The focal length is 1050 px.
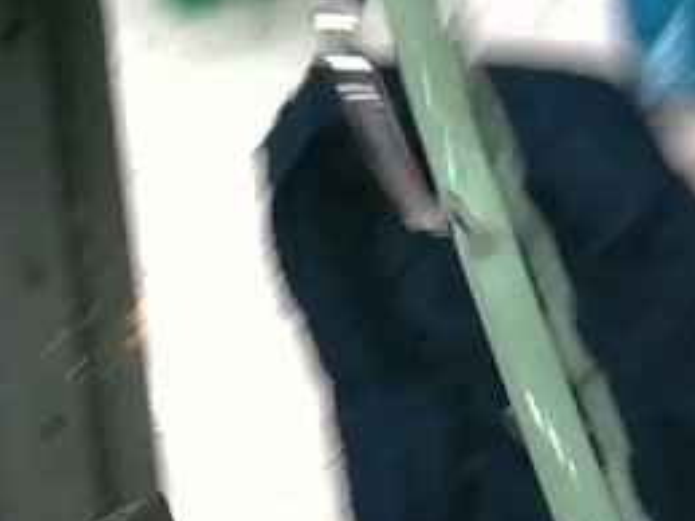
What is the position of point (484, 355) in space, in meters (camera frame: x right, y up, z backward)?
(0.059, -0.041, -0.446)

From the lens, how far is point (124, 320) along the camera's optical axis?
482mm

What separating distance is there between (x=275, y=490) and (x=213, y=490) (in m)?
0.026

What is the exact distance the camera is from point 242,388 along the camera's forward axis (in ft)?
1.541

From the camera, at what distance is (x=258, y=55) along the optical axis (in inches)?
20.83

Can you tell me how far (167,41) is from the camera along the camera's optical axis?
53.0 centimetres

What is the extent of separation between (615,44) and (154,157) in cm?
23.6

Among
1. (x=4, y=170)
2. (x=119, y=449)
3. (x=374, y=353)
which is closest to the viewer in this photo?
(x=374, y=353)

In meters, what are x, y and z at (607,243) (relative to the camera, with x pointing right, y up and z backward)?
(0.113, 0.008, -0.448)

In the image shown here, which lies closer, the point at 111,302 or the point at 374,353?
the point at 374,353

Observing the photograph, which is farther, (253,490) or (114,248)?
(114,248)

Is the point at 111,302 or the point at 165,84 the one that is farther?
the point at 165,84

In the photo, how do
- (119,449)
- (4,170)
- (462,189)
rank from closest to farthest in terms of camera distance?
(462,189), (119,449), (4,170)

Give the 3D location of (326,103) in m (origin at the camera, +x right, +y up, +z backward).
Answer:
(-0.007, 0.060, -0.425)

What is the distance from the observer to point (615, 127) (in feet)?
1.474

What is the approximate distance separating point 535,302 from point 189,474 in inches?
11.20

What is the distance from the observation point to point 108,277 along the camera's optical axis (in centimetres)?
48.9

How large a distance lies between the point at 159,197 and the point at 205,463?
12.6cm

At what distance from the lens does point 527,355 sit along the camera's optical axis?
0.200 m

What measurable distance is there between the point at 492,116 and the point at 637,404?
138mm

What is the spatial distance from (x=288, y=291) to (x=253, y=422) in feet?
0.213

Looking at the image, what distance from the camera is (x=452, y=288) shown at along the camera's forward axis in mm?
462

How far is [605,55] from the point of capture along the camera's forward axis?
53.7cm
